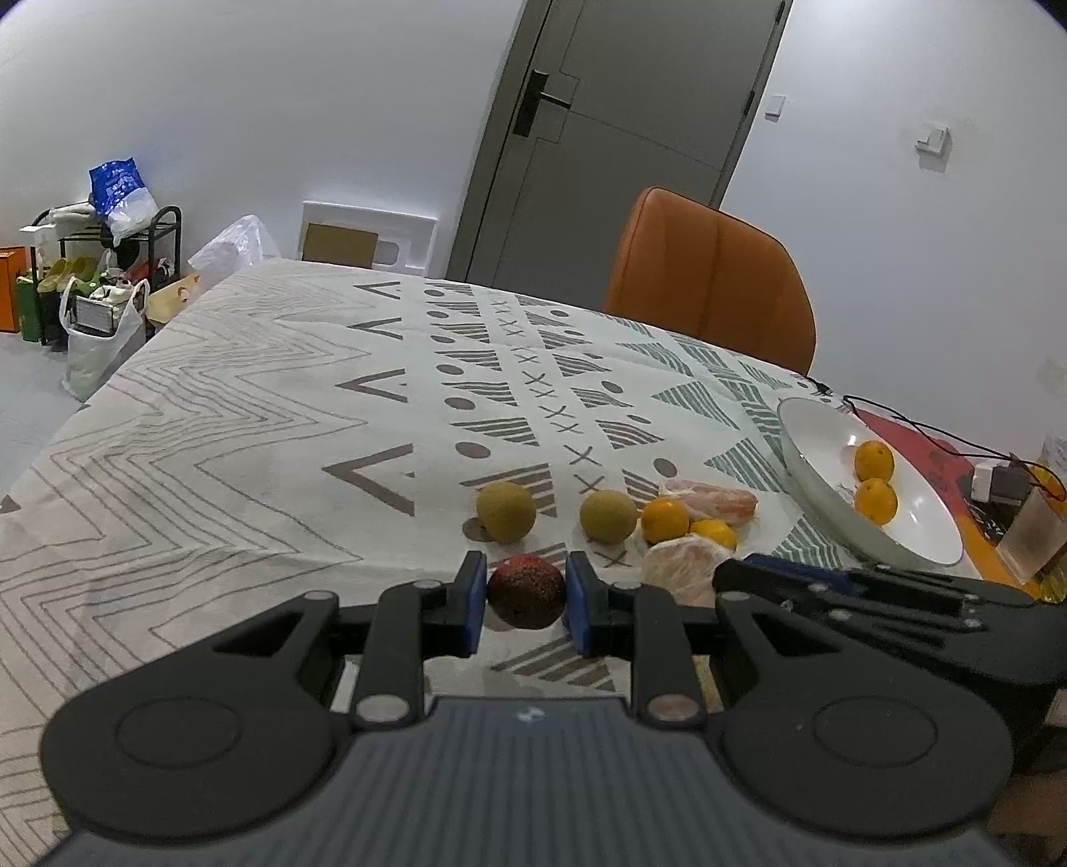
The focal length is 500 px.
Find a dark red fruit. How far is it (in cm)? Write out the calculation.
Location: (525, 591)
Opposite edges: (511, 625), (544, 559)
Size in pixels = √((544 - 511)² + (625 - 559)²) = 74 px
Actual size ≈ 2.0 cm
Depth = focal length · actual size / size in pixels = 500 · 2.0 / 74 = 13.5 cm
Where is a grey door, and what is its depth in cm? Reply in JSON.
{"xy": [621, 127], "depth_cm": 139.8}
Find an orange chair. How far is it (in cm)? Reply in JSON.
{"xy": [714, 281], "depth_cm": 81.1}
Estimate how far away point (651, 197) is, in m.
0.70
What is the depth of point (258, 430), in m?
0.22
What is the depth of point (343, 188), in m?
1.38
